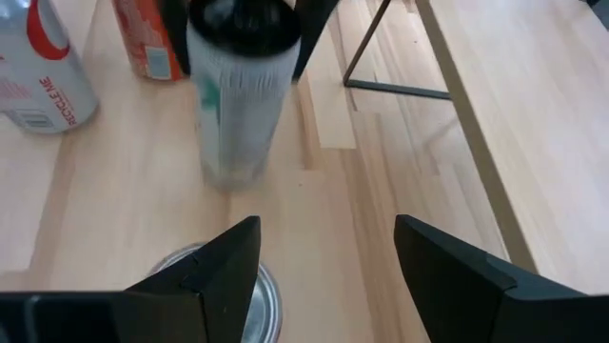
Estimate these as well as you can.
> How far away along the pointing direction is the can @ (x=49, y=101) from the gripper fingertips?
13.2 centimeters
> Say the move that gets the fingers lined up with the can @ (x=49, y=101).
19.6 centimeters to the left, then 2.7 centimeters up
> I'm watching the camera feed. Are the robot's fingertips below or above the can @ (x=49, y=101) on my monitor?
below
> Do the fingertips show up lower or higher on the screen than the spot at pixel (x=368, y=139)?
lower
